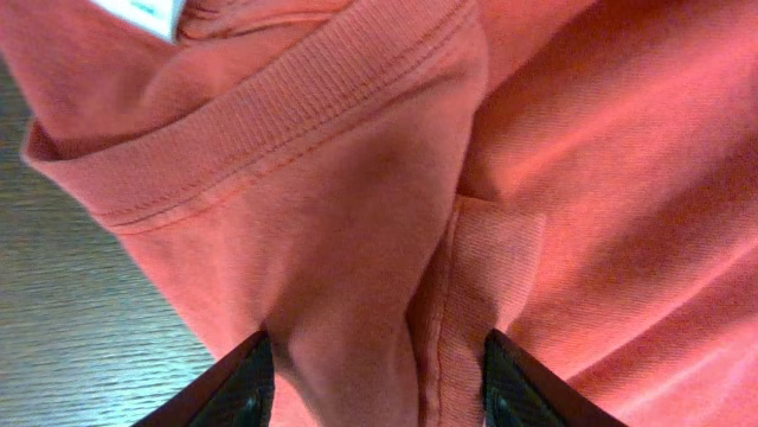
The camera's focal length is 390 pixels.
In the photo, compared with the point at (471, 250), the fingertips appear lower.
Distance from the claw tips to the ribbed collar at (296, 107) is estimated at 0.061 metres.
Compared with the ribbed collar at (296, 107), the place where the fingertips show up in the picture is lower.
